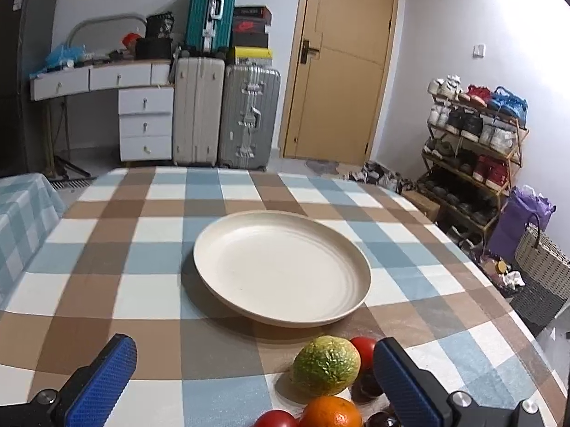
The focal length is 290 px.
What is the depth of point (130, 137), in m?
1.57
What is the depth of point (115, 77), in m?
1.31
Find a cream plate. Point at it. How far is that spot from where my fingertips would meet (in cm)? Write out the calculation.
Where the fingertips would meet: at (253, 328), depth ≈ 13.1 cm
Cream plate: at (283, 268), depth ≈ 32.7 cm
Forward = object depth − fingertip depth = 32.7 − 13.1 = 19.6 cm
Right of the fingertips ≈ 3.4 cm
Down from the fingertips ≈ -1.9 cm
Distance = √(forward² + right² + down²) = √(19.6² + 3.4² + (-1.9)²) = 20.0 cm
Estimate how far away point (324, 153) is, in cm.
246.9
